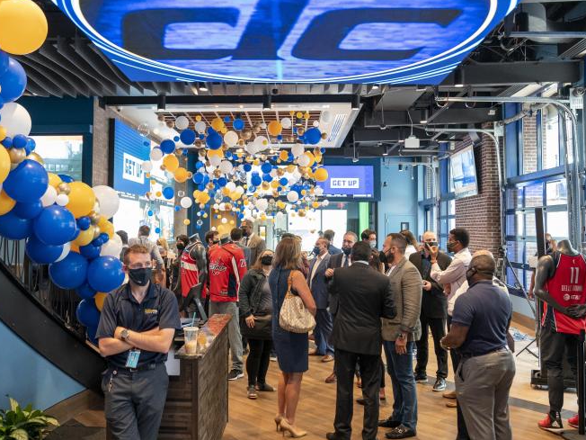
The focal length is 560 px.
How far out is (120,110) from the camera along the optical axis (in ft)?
36.7

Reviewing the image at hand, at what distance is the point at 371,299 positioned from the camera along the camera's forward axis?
4.16 m

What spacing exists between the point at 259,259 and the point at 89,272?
1833mm

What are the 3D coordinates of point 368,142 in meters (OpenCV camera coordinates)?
(1.85, -1.91, 13.84)

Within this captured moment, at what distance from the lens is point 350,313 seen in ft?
13.7

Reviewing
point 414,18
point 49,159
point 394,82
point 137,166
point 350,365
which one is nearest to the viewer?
point 414,18

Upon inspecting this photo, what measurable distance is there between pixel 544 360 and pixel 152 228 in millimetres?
10520

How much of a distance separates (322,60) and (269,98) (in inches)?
199

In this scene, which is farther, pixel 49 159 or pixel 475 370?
pixel 49 159

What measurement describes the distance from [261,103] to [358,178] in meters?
6.78

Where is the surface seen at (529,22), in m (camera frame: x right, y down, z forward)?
(2.60, -2.18, 6.25)

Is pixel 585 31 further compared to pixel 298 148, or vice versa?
pixel 298 148

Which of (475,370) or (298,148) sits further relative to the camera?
(298,148)

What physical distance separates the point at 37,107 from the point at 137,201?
3491 mm

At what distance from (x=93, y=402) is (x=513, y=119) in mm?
8562

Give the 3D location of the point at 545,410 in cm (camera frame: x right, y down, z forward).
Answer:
(233, 176, 542)

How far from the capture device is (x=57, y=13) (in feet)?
20.6

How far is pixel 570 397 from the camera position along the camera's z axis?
593 centimetres

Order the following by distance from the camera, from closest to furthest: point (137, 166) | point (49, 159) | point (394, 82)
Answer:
point (394, 82) → point (49, 159) → point (137, 166)

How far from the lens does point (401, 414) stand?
483 centimetres

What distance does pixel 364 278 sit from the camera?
4.18 metres

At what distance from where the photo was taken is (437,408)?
5.40 metres

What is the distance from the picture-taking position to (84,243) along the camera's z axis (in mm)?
4051
